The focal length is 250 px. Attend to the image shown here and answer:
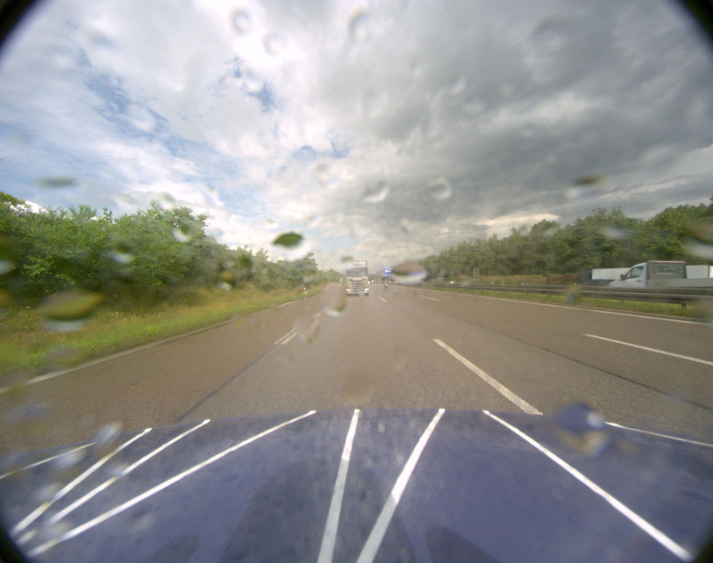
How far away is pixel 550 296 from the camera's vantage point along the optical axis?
14.3 meters

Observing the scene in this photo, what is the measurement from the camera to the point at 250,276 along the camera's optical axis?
33818 millimetres

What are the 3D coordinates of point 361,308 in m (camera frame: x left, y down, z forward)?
(-0.21, 1.46, 15.19)

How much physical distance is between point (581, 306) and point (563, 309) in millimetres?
983

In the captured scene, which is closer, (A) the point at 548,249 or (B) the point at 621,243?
(B) the point at 621,243

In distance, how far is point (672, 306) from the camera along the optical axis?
8.73m

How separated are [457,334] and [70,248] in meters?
15.1

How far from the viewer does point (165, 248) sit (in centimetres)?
1472

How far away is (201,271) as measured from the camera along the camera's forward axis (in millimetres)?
23387

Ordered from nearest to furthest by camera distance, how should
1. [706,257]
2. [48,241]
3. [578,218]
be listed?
[48,241], [706,257], [578,218]

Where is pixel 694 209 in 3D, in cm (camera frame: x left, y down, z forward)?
(-8351, -1839, 6203)

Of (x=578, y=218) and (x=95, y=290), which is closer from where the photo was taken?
(x=95, y=290)

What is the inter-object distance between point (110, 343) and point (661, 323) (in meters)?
16.5

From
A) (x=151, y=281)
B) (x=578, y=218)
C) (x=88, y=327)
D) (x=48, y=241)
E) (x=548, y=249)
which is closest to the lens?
(x=48, y=241)

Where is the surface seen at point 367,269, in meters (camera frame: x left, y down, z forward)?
(-1.06, -1.64, 27.44)

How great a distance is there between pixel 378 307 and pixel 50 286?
15.5m

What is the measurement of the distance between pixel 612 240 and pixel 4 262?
246ft

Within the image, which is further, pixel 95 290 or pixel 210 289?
pixel 210 289

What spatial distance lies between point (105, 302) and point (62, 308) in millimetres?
1800

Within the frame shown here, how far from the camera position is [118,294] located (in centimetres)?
1429

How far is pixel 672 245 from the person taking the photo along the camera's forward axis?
139 feet

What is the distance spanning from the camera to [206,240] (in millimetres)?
22802

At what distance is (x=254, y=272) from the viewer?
108 ft
